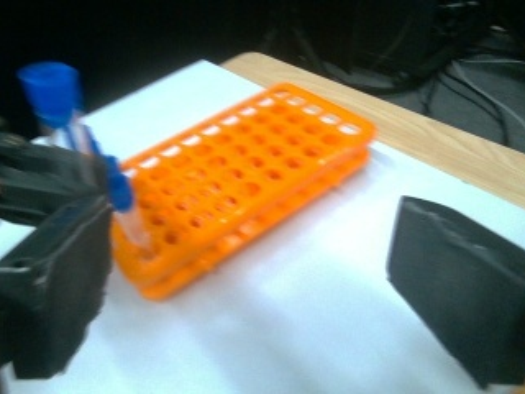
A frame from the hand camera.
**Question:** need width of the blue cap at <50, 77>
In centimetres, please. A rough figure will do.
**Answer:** 2

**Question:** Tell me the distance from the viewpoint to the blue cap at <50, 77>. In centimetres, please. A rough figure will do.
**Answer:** 12

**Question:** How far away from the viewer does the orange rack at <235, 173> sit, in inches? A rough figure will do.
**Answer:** 12

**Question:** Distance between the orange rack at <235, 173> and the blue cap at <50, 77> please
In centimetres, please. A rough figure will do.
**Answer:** 19

